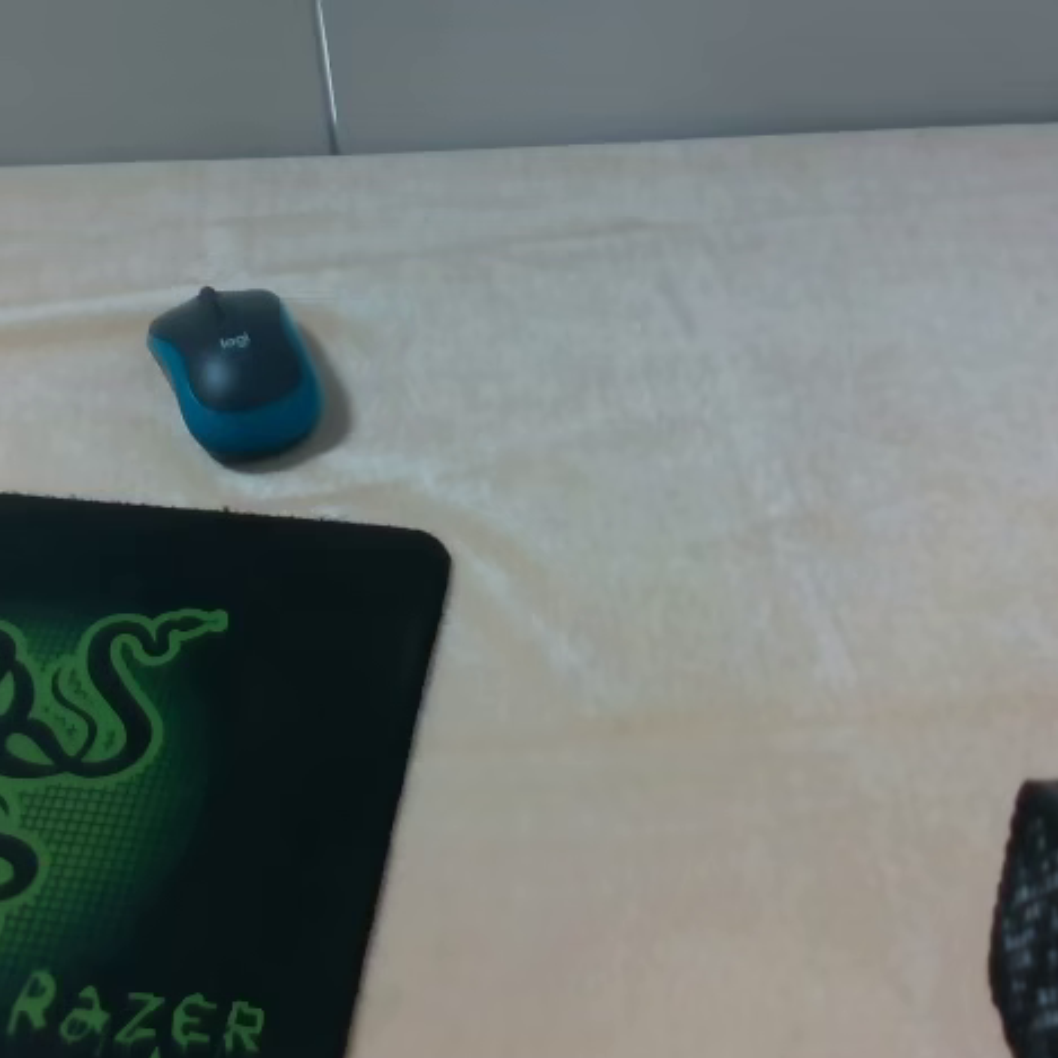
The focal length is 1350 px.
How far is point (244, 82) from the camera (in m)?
0.638
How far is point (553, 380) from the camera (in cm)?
54.8
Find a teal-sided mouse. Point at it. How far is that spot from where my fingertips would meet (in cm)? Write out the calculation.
Where the fingertips would meet: at (473, 900), depth ≈ 12.0 cm
Teal-sided mouse: at (235, 373), depth ≈ 50.7 cm
Ahead = object depth - fingertip depth = 50.7 - 12.0 = 38.7 cm
Right of the fingertips ≈ -7.3 cm
Down from the fingertips ≈ -9.7 cm
Straight-line distance = √(ahead² + right² + down²) = √(38.7² + (-7.3)² + (-9.7)²) = 40.6 cm
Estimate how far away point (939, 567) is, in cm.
47.4
